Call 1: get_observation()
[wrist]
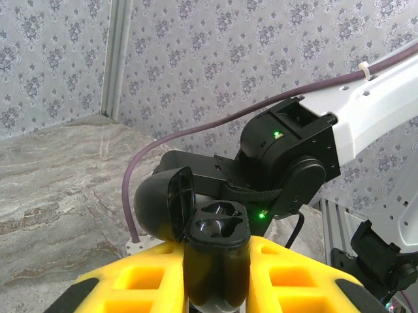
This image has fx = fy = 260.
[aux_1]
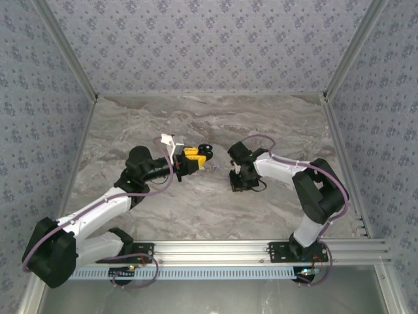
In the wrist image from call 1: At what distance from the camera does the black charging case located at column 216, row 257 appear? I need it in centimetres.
about 7cm

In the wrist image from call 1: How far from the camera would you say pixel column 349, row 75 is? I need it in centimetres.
about 23cm

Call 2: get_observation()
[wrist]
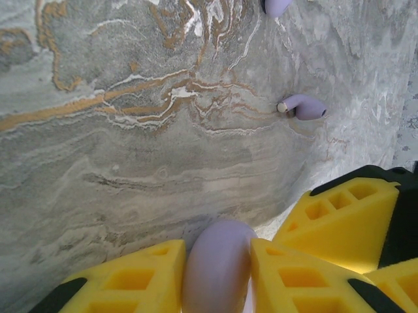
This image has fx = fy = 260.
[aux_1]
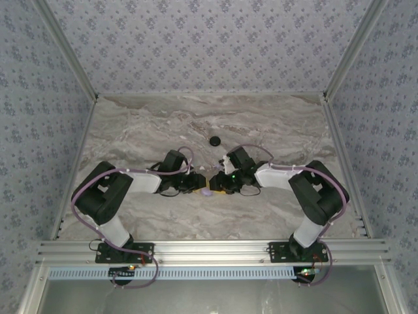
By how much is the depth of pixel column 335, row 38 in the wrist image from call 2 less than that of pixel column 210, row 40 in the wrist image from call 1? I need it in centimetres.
52cm

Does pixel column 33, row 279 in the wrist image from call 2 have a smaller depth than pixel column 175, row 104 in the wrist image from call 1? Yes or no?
yes

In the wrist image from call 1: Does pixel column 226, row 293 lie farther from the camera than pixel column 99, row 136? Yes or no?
no

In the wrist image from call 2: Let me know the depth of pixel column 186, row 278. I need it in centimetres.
about 8cm

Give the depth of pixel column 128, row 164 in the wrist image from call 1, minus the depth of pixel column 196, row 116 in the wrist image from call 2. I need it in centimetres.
51cm

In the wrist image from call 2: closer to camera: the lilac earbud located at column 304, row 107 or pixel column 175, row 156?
pixel column 175, row 156

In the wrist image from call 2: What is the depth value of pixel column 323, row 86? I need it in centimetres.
about 18cm

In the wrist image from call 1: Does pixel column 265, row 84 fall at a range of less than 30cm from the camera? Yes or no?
no

